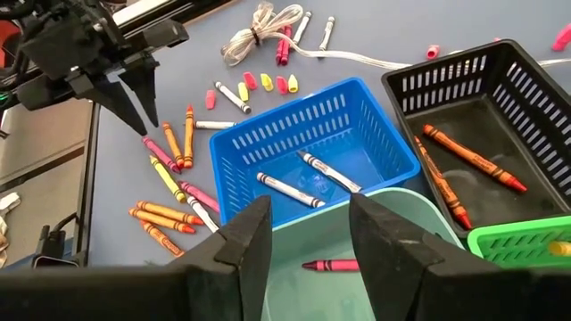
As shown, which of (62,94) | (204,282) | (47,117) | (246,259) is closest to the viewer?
(204,282)

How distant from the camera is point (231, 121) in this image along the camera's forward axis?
361mm

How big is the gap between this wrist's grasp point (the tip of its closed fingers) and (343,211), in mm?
104

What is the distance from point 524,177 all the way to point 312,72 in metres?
0.24

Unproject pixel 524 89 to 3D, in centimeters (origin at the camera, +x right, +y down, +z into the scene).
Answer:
(19.7, -5.8, 23.6)

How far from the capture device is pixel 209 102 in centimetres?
38.3

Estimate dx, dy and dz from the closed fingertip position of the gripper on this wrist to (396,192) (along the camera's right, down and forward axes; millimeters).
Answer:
(66, 4, 88)

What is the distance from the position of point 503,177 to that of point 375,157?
3.96 inches

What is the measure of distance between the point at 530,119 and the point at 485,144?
0.117 ft

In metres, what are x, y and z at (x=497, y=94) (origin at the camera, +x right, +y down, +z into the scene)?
(0.197, -0.060, 0.265)

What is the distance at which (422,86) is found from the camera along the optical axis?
271 mm

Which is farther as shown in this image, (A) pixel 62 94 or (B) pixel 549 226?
(A) pixel 62 94

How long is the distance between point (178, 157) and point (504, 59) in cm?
33.9

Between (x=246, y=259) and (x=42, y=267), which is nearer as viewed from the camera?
(x=246, y=259)

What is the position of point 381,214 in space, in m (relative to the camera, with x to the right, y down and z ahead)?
(0.028, 0.016, 0.084)

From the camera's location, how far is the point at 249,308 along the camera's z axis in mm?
65

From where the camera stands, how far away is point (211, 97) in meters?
0.39

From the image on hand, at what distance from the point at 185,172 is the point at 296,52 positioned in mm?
219

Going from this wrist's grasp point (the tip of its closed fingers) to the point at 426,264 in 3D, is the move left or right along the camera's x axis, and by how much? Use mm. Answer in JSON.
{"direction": "right", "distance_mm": 18}

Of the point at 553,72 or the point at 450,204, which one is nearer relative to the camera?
the point at 450,204

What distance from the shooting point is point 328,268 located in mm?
230

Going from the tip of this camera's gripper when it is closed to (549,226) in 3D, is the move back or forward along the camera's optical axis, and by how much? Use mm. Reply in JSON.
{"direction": "forward", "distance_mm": 52}

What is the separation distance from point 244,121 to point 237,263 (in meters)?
0.22

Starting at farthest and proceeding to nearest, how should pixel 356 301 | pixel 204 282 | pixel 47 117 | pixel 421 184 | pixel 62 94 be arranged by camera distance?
pixel 47 117 → pixel 62 94 → pixel 421 184 → pixel 356 301 → pixel 204 282

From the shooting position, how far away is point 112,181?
0.36 meters

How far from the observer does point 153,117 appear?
0.34 m

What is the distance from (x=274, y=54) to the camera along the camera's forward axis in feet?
1.34
